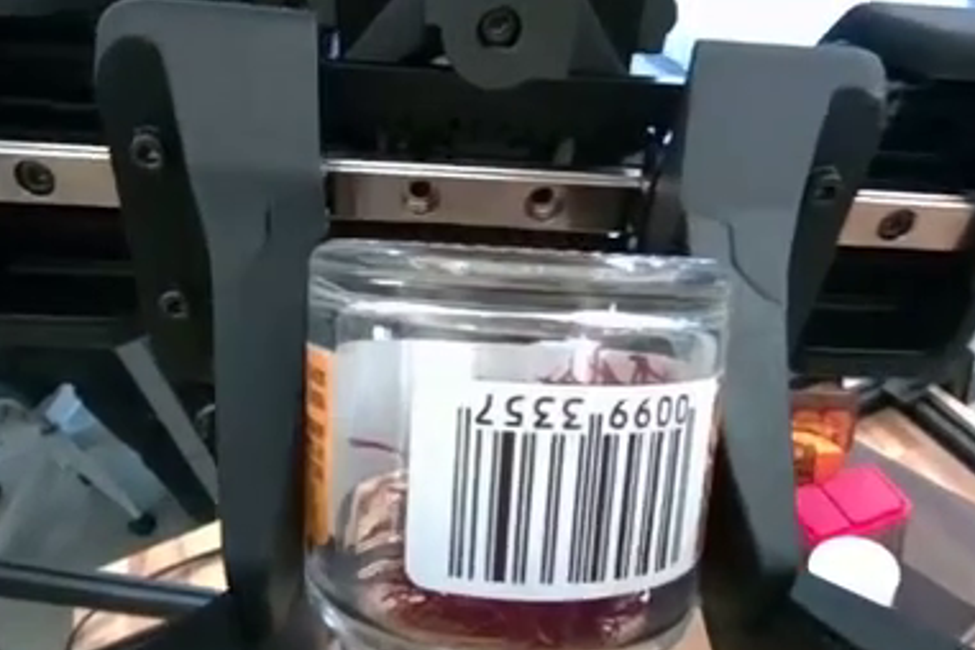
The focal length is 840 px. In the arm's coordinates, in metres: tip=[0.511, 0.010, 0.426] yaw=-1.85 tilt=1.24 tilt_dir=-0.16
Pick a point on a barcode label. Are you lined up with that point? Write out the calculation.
Barcode label: pixel (554, 467)
Spot straight below the gripper: (537, 591)
Error right in the image ≈ 0.009 m
Error up in the image ≈ -0.015 m (measured in the arm's xy plane; from this camera angle, the point appears above the landing spot)
Image right, in the arm's axes = (cos(yaw), sin(yaw)) = (cos(-1.85), sin(-1.85)) = (-0.276, -0.961)
Image up, in the arm's axes = (-sin(yaw), cos(yaw)) = (0.961, -0.276)
Move = error right · image right + error up · image up = 0.009 · (-0.276, -0.961) + (-0.015) · (0.961, -0.276) = (-0.017, -0.005) m
New position = tip + move = (0.511, 0.010) + (-0.017, -0.005) = (0.494, 0.005) m
Length of the move = √((-0.017)² + (-0.005)²) = 0.018 m
Lined up (within 0.02 m)? 0.018 < 0.02, so yes
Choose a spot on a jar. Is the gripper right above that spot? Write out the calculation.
Jar: pixel (515, 367)
Spot straight below the gripper: (537, 591)
Error right in the image ≈ 0.008 m (measured in the arm's xy plane; from this camera angle, the point appears left of the landing spot)
Error up in the image ≈ -0.010 m (measured in the arm's xy plane; from this camera angle, the point appears above the landing spot)
Image right, in the arm's axes = (cos(yaw), sin(yaw)) = (cos(-1.85), sin(-1.85)) = (-0.276, -0.961)
Image up, in the arm's axes = (-sin(yaw), cos(yaw)) = (0.961, -0.276)
Move = error right · image right + error up · image up = 0.008 · (-0.276, -0.961) + (-0.010) · (0.961, -0.276) = (-0.012, -0.005) m
New position = tip + move = (0.511, 0.010) + (-0.012, -0.005) = (0.499, 0.005) m
Length of the move = √((-0.012)² + (-0.005)²) = 0.013 m
Lined up (within 0.02 m)? 0.013 < 0.02, so yes
